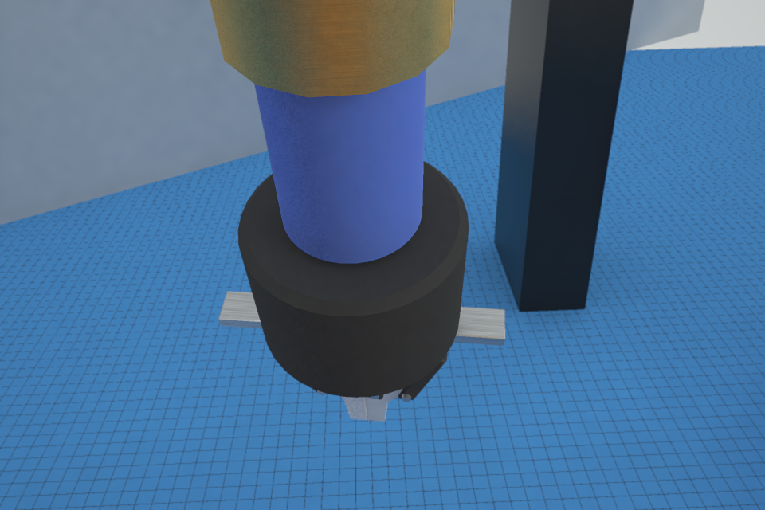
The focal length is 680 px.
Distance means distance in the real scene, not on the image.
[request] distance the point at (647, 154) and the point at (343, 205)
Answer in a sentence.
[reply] The vector from the point at (647, 154) to the point at (343, 205) has a length of 284 centimetres.
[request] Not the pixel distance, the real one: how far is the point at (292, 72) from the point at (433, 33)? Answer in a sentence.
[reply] The direct distance between the point at (292, 72) and the point at (433, 33) works out to 4 centimetres.
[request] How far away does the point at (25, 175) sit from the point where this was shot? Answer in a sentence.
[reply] The point at (25, 175) is at a depth of 237 centimetres.
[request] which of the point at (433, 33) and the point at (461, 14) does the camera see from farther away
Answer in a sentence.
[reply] From the camera's viewpoint, the farther of the point at (433, 33) and the point at (461, 14) is the point at (461, 14).
